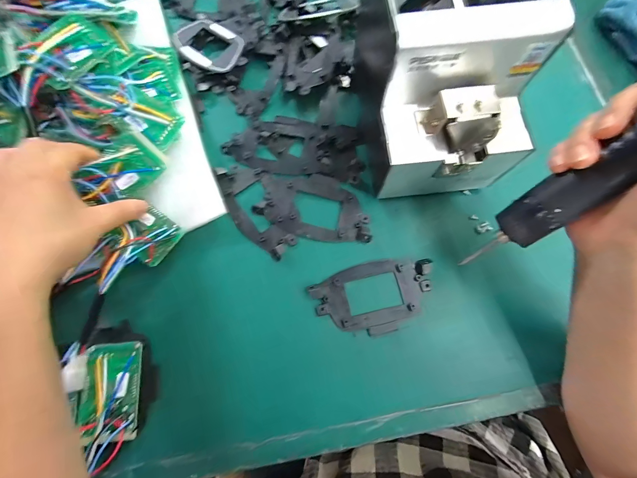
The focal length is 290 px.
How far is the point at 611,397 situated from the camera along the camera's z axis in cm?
22.2

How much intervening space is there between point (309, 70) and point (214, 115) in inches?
5.11

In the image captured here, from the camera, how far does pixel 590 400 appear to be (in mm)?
237

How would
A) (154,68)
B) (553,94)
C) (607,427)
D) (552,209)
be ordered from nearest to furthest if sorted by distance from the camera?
(552,209), (607,427), (154,68), (553,94)

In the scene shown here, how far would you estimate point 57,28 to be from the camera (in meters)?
0.277

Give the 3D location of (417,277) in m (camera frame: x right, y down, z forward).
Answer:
(0.101, 0.039, 0.293)

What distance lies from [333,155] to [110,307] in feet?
0.928

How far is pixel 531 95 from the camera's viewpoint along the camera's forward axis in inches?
15.44

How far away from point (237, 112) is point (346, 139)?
137 millimetres

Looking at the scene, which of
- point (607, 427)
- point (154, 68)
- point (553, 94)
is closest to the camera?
point (607, 427)

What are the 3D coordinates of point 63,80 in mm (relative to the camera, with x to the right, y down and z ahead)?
(-243, -151, 274)

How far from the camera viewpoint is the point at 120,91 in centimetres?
29.0

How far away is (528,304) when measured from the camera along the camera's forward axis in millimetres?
278

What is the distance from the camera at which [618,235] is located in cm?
18.8

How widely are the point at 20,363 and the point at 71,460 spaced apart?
0.083m

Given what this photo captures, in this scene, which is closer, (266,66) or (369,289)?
(369,289)

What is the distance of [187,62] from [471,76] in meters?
0.336

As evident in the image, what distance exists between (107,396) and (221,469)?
122 millimetres

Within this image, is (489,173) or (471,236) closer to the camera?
(489,173)

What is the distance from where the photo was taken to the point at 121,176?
277 mm

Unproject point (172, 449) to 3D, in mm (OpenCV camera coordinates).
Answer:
(-131, 189, 259)

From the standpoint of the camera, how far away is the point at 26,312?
0.613 feet

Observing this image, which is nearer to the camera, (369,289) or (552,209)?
(552,209)
